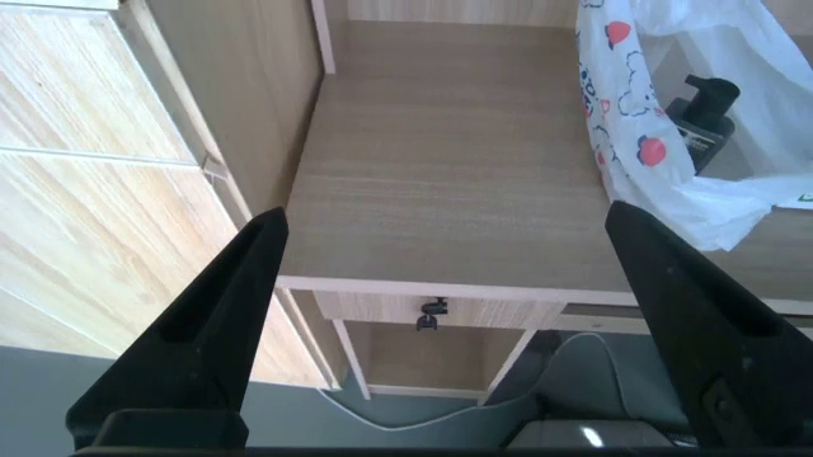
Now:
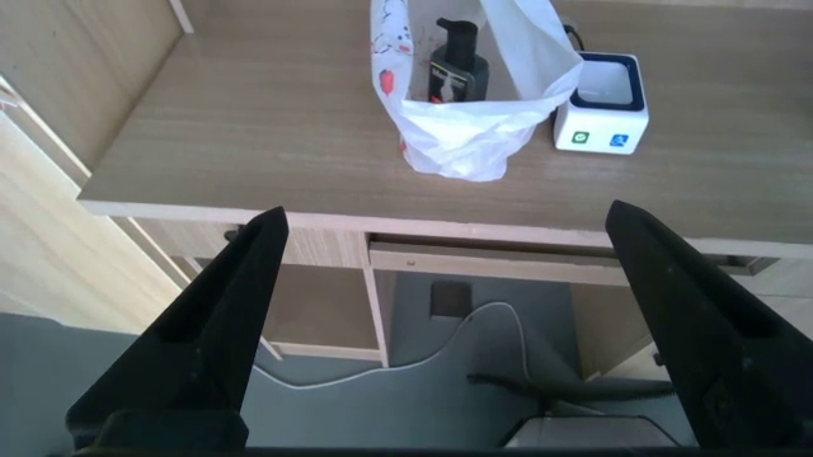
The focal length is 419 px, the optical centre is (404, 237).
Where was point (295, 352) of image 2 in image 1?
[387, 392]
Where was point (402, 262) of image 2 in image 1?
[587, 324]
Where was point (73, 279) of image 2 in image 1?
hidden
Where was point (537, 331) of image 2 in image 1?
[630, 363]
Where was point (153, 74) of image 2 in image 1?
[303, 121]
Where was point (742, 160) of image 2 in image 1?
out of view
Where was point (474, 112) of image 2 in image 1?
[766, 189]
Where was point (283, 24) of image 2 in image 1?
[427, 62]
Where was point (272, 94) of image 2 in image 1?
[444, 144]
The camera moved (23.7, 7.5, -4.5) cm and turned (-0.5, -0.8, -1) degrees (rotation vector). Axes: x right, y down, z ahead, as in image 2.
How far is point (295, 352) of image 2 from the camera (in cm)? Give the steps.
Same point in image 1: (387, 392)
Lens distortion: small
Corrected for the turn = (387, 392) rotated by (0.5, 0.8, 1) degrees = (390, 388)
Shift in x = 390 - 295 = 95 px
Pixels from centre = 390 - 404 = -14 px
Depth = (focal length * move right - pixels from centre * move ahead) / shift = (419 * 23.7 - (-14) * (-4.5)) / 95 = (9930.3 - 63) / 95 = 9867.3 / 95 = 103.9 cm
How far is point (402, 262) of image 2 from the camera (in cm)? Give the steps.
Same point in image 1: (587, 324)
Lens distortion: small
Corrected for the turn = (587, 324) rotated by (0.5, 0.8, 1) degrees = (592, 324)
Shift in x = 592 - 402 = 190 px
Pixels from centre = 592 - 404 = 188 px
Depth = (focal length * move right - pixels from centre * move ahead) / shift = (419 * 23.7 - 188 * (-4.5)) / 190 = (9930.3 - (-846)) / 190 = 10776.3 / 190 = 56.7 cm
